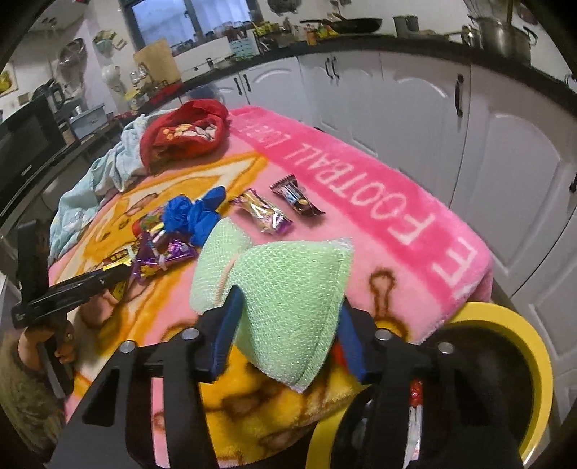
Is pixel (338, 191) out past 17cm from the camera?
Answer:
yep
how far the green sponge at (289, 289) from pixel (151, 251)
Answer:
17.7cm
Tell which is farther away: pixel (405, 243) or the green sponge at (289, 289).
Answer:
pixel (405, 243)
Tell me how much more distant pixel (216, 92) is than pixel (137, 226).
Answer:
89.6cm
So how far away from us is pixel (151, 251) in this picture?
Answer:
20.7cm
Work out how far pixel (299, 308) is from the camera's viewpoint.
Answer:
10.6cm
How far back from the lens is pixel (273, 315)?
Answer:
10.9cm
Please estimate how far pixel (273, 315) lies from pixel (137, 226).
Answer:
25.5cm
